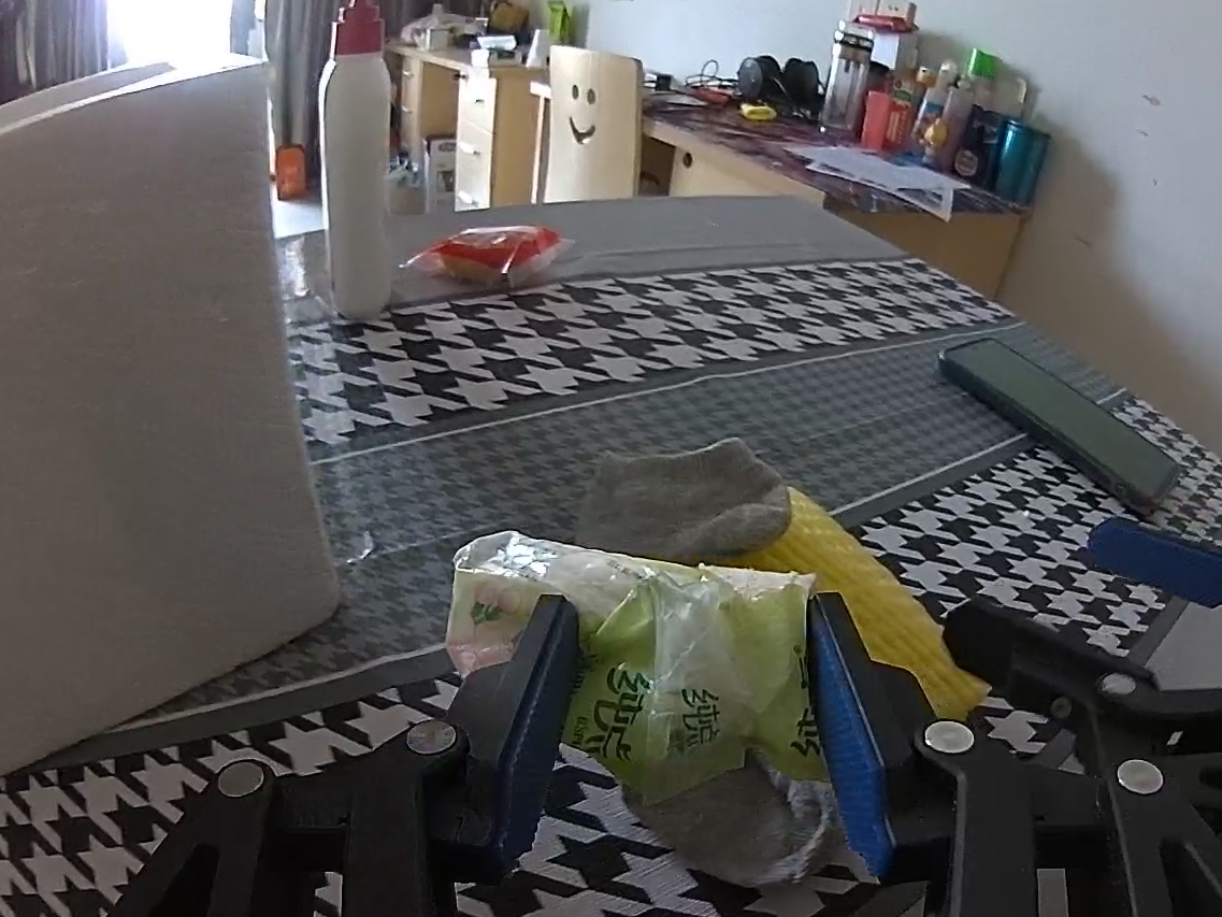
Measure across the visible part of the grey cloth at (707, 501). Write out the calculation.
Actual span ≈ 6.9 cm
Edge pixels: (578, 518), (785, 491)
Span in pixels = √((785 − 578)² + (518 − 491)²) = 209 px
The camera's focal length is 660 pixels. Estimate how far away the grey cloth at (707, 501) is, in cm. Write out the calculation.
Distance from the camera = focal length × actual span / span in pixels = 660 × 6.9 / 209 = 21.8 cm
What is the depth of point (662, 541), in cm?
20.0
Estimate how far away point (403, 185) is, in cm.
224.4
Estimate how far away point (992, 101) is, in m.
1.047
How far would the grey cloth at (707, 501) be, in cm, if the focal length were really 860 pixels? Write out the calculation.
Distance from the camera = focal length × actual span / span in pixels = 860 × 6.9 / 209 = 28.4 cm
